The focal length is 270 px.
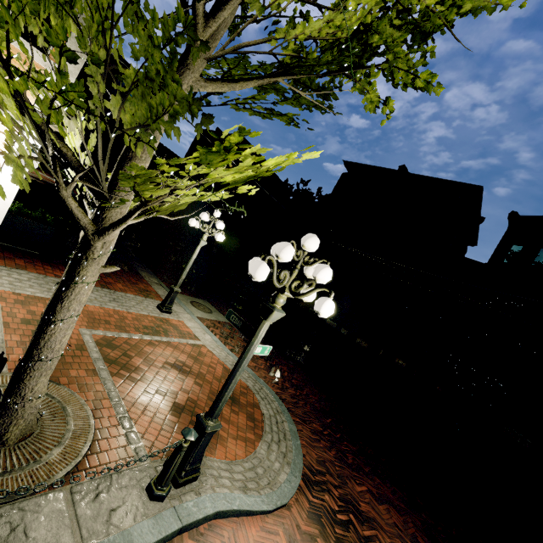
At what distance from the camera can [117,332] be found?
243 inches

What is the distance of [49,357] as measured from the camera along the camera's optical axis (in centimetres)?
295

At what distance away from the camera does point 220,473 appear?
4.08 m

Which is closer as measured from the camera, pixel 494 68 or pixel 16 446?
pixel 16 446

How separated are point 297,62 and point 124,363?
5715 millimetres

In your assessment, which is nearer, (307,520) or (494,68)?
(307,520)

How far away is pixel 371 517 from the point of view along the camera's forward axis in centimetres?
512

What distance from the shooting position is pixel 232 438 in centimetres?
509

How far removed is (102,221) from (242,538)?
4235mm

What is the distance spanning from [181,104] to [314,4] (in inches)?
80.4

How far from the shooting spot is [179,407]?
4938mm

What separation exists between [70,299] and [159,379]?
3.11 m

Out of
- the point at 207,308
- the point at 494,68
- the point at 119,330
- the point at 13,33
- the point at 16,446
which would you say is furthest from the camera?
the point at 494,68

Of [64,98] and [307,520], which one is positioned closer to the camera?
[64,98]

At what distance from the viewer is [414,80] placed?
12.7 feet

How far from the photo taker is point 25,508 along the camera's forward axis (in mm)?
2531

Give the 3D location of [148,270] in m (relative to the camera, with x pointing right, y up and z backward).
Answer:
(-5.57, 0.06, -12.24)

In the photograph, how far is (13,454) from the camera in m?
2.88

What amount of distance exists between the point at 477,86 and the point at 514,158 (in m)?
23.2

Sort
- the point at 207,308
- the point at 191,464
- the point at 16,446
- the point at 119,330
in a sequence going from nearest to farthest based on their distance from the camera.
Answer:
1. the point at 16,446
2. the point at 191,464
3. the point at 119,330
4. the point at 207,308

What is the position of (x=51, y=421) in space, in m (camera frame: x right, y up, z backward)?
(-2.77, -1.89, -3.42)

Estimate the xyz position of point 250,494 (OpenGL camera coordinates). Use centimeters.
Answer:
(-31, -335, -408)

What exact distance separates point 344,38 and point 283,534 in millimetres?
6444
